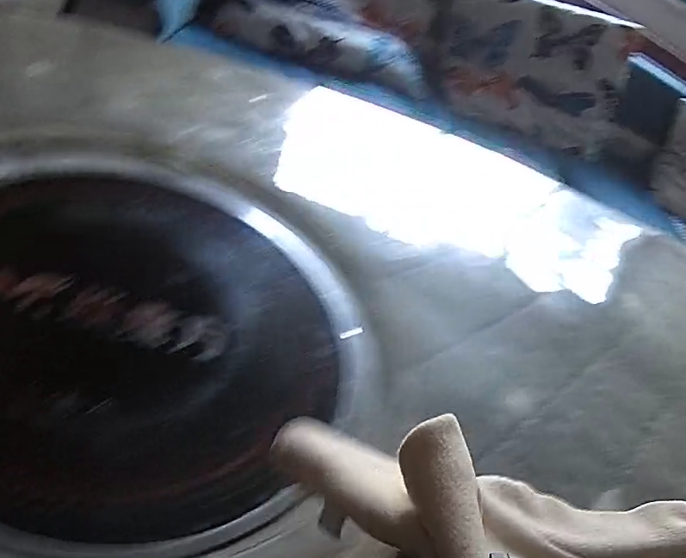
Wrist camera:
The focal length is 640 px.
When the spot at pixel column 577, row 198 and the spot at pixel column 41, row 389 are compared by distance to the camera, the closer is the spot at pixel column 41, row 389.
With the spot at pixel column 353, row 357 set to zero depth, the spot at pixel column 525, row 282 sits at twelve centimetres.
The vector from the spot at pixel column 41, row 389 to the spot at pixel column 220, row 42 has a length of one hundred forty-four centimetres.
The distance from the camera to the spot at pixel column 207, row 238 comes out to thirty-four centimetres.
